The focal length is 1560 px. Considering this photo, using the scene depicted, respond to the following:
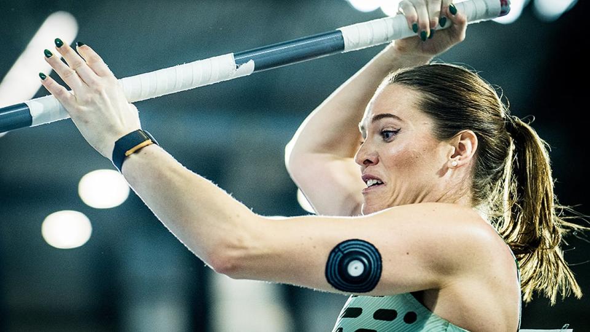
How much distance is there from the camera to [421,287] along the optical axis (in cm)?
351

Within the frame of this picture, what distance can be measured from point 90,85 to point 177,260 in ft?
22.0

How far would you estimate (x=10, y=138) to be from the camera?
30.4 ft

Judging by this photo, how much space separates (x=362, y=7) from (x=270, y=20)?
1.94ft

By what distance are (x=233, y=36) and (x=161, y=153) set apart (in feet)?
19.1

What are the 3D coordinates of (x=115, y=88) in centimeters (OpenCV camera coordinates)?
(-41, -18, 360)

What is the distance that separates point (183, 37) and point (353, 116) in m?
4.07

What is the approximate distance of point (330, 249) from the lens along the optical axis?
332 cm

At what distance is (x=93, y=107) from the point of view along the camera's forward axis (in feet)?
11.5

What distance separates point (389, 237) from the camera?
3.42 metres

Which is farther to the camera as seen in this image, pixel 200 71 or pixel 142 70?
pixel 142 70

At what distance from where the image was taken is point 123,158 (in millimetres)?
3385

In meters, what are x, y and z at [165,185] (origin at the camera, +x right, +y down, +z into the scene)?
(-0.27, 0.04, 3.28)

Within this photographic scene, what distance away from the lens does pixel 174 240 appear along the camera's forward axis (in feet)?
33.3

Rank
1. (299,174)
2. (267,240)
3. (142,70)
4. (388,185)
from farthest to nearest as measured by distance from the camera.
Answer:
(142,70) → (299,174) → (388,185) → (267,240)

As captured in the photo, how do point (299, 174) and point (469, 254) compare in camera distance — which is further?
point (299, 174)

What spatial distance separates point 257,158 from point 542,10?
2043 millimetres

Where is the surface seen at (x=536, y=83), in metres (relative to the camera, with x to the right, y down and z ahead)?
(1.56, -0.53, 10.09)

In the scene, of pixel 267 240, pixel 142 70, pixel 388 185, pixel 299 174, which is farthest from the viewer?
pixel 142 70

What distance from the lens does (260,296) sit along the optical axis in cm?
1068

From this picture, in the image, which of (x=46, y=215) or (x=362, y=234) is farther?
(x=46, y=215)

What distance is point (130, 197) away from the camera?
33.0 ft

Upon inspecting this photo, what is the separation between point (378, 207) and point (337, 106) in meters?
1.06
